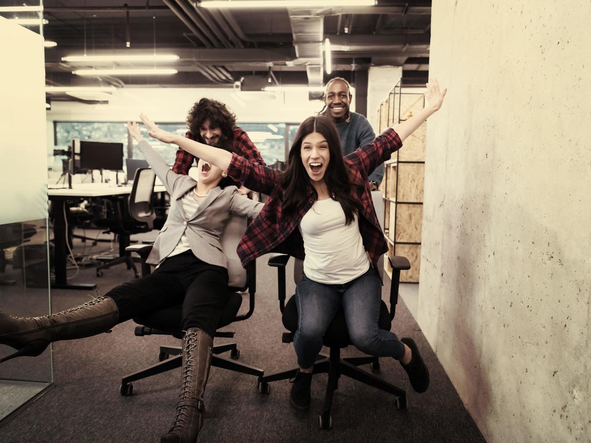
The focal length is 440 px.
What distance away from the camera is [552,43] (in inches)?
49.0

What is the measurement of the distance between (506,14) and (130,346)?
2.53m

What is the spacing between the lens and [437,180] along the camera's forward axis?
2.47 m

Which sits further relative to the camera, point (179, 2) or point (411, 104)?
point (179, 2)

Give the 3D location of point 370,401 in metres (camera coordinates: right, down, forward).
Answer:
(0.35, 0.83, 2.03)

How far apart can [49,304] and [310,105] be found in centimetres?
942

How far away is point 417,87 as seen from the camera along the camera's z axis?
1062 cm

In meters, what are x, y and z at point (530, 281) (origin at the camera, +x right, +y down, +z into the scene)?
(0.73, 0.19, 1.36)

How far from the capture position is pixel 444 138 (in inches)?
92.0

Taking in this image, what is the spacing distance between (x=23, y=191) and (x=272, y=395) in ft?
4.93

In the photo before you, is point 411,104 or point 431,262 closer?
point 431,262

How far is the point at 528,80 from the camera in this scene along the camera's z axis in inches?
54.5

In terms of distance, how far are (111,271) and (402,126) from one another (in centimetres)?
365

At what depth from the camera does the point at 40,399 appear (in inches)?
77.9

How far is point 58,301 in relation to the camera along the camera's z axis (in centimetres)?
344

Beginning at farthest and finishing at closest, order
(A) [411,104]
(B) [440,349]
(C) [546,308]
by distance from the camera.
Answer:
(A) [411,104] → (B) [440,349] → (C) [546,308]

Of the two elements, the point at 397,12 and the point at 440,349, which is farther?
the point at 397,12

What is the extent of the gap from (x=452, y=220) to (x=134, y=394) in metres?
1.74

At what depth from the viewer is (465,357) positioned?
1.97 metres

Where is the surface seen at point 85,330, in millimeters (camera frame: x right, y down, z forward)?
(-811, 420, 1676)

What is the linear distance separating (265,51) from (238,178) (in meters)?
6.60

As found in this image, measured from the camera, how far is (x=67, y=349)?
101 inches

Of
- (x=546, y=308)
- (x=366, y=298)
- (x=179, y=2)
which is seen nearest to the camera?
(x=546, y=308)
